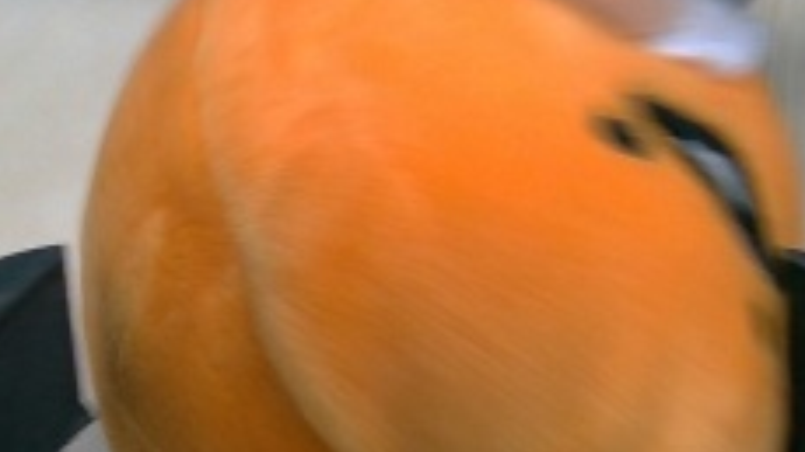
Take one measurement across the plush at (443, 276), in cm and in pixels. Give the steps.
Physical size ≈ 7.3 cm
Edge pixels: (85, 276), (771, 276)
Size in pixels = 771 − 85 = 686 px
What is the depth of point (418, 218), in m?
0.072
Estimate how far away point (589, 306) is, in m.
0.074
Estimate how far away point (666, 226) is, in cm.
8.2
